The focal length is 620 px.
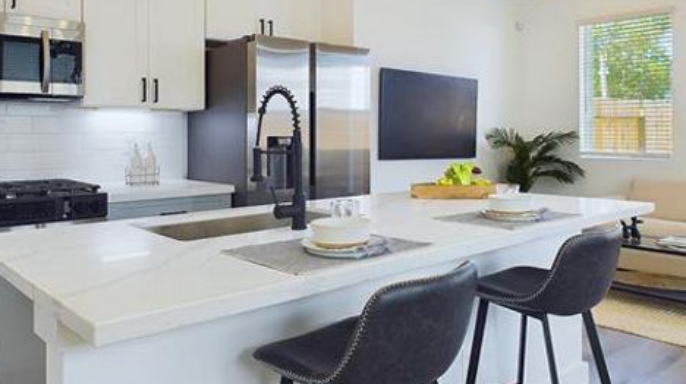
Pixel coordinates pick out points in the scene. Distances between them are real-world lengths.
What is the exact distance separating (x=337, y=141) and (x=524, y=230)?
6.87 ft

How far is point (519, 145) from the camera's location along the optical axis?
665 cm

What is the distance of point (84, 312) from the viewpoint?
3.91 ft

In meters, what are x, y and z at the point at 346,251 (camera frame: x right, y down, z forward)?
(0.01, 0.15, 1.77)

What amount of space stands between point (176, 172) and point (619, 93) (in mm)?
4614

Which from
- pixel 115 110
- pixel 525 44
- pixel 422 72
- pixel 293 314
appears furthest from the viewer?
pixel 525 44

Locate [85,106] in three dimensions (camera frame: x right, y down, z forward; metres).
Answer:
(-1.50, -0.51, 3.50)

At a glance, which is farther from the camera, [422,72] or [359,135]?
[422,72]

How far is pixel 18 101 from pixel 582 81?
5503 mm

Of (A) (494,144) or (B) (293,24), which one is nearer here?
(B) (293,24)

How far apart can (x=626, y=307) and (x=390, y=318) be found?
12.4ft

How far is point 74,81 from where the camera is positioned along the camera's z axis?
3.29 meters

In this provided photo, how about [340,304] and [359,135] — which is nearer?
[340,304]

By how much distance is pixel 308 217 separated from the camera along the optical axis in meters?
2.46

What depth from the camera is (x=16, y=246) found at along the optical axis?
5.79 ft

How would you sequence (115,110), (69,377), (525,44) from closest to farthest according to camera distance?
1. (69,377)
2. (115,110)
3. (525,44)

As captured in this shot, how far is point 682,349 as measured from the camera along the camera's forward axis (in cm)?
385

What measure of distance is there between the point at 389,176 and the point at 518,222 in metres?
3.40

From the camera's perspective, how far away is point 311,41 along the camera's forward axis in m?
4.30

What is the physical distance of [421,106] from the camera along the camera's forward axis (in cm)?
589

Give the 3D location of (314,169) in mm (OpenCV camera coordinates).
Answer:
(-192, -170, 4016)

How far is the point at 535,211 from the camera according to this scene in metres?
2.56

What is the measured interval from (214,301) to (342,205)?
4.38 ft
